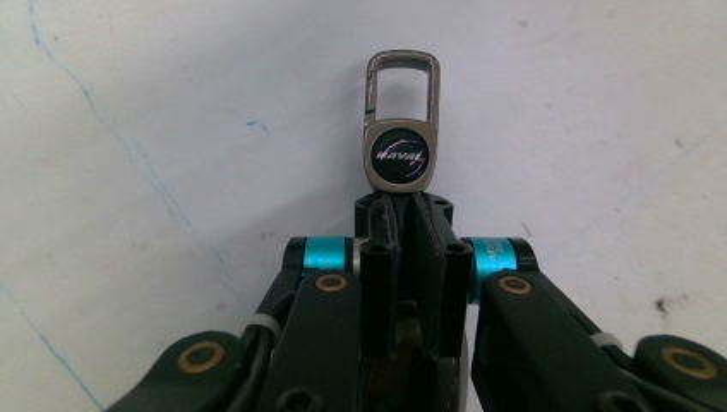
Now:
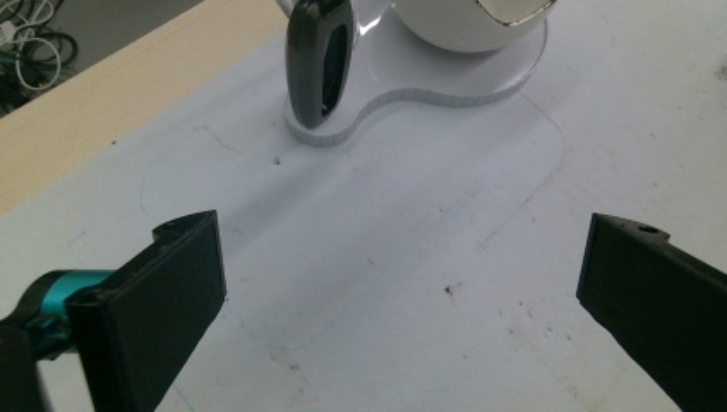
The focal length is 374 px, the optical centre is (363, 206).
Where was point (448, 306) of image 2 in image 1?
[656, 331]
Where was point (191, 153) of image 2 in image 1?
out of view
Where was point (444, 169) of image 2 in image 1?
[707, 51]
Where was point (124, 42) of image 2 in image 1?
out of view
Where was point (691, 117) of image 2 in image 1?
out of view
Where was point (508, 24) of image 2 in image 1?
out of view
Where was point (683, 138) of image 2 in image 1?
out of view
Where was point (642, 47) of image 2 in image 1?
out of view
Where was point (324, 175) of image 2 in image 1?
[460, 23]
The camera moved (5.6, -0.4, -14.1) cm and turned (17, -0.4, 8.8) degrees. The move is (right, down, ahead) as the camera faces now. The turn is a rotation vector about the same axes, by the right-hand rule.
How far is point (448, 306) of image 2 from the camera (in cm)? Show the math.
In image 1: (656, 331)
Lens distortion: small
Without the rotation = (656, 331) rotated by (-17, 0.4, -8.8) degrees = (730, 415)
Shift in x = 730 - 448 = 282 px
Pixels from centre = 730 - 363 = 367 px
Depth = (focal length · move right - pixels from centre · move ahead) / shift = (374 · 5.6 - 367 · (-14.1)) / 282 = (2094.4 - (-5174.7)) / 282 = 7269.1 / 282 = 25.8 cm
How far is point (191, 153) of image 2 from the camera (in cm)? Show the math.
In image 1: out of view, so can't triangulate
Estimated depth ≈ 27.6 cm
